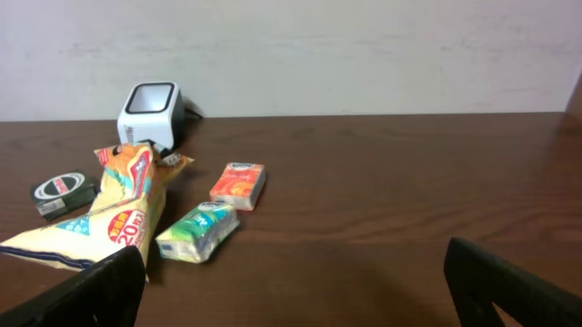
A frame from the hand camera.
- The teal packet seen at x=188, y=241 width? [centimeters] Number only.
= 4.6
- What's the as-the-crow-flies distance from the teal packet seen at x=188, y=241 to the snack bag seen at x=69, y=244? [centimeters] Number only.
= 10.1
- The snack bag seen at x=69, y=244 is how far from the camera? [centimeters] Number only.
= 25.8
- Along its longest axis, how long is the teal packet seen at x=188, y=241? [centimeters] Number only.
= 8.2
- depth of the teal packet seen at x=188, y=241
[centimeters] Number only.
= 28.0
